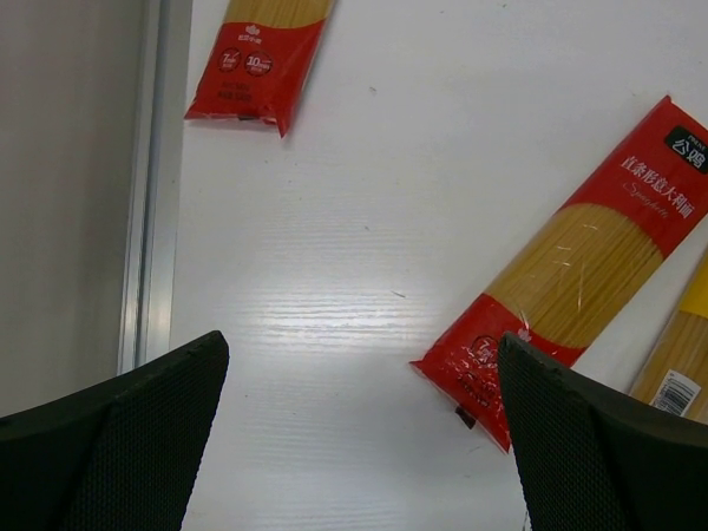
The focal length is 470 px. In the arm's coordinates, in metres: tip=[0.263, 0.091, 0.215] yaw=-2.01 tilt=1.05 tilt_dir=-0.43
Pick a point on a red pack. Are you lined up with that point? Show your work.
Red pack: pixel (590, 266)
Going straight down, the gripper lands at: (372, 355)
Offset right in the picture ≈ 0.156 m
Offset up in the picture ≈ 0.065 m
Picture right, in the arm's axes = (cos(yaw), sin(yaw)) = (cos(-2.01), sin(-2.01)) = (-0.425, -0.905)
Picture up, in the arm's axes = (-sin(yaw), cos(yaw)) = (0.905, -0.425)
Move = offset right × picture right + offset up × picture up = 0.156 × (-0.425, -0.905) + 0.065 × (0.905, -0.425) = (-0.007, -0.169) m
Goal = tip + move = (0.263, 0.091) + (-0.007, -0.169) = (0.256, -0.078) m
Distance to move = √((-0.007)² + (-0.169)²) = 0.169 m
Lined up (within 0.02 m)? 0.169 ≥ 0.02, so no
